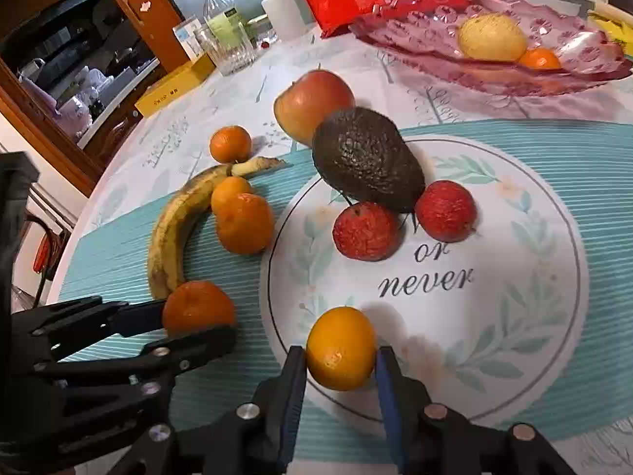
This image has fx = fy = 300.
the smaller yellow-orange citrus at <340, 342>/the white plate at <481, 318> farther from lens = The white plate
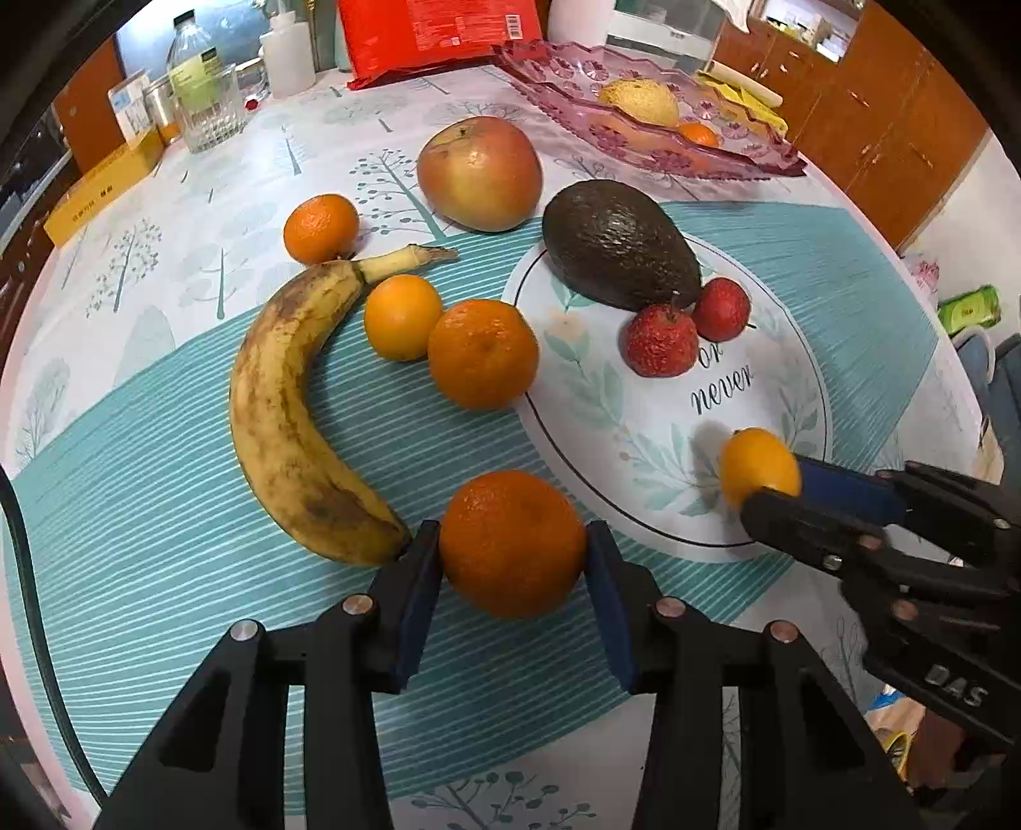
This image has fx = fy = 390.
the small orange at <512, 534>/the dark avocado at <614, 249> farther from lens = The dark avocado
